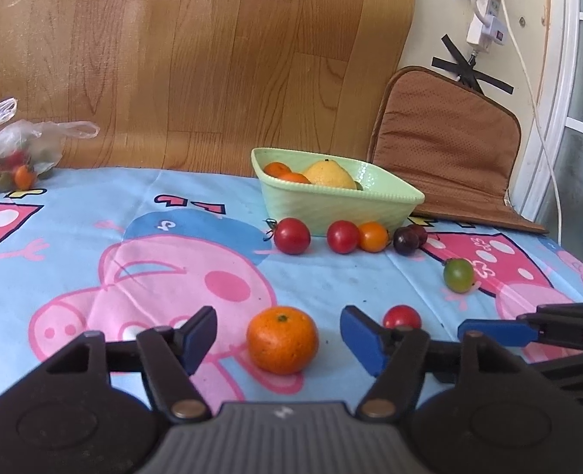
the spot at pixel <90, 35> vs the tangerine at <282, 339> closest - the tangerine at <282, 339>
nearer the camera, the spot at pixel <455, 239> or the spot at pixel <63, 315> - the spot at pixel <63, 315>
viewer distance to the spot at pixel <320, 116> - 48.7 centimeters
the spot at pixel <337, 370> range from camera - 16.3 centimeters
nearer to lens (the spot at pixel <33, 230> / the spot at pixel <484, 268>) - the spot at pixel <33, 230>
